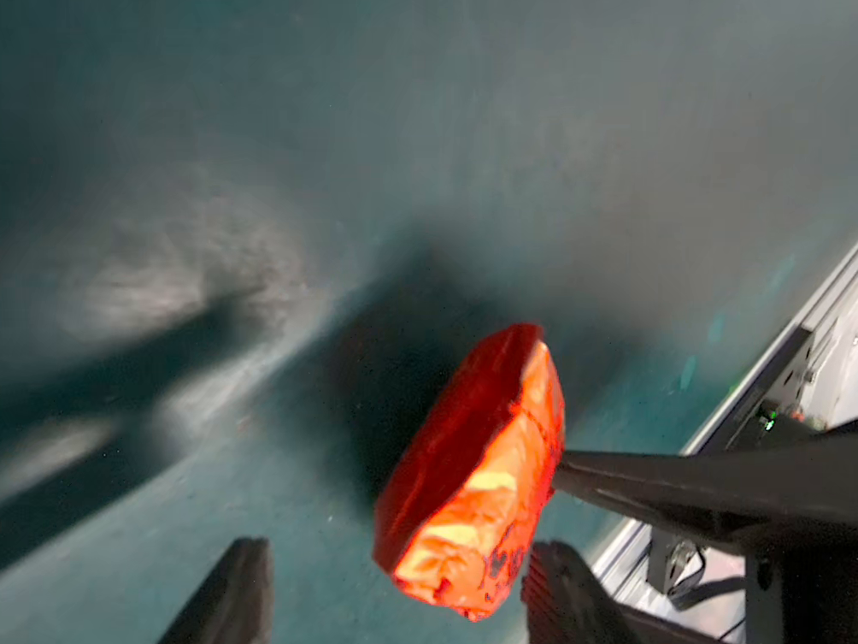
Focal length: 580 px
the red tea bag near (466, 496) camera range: 119 mm
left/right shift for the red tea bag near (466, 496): 13 mm right
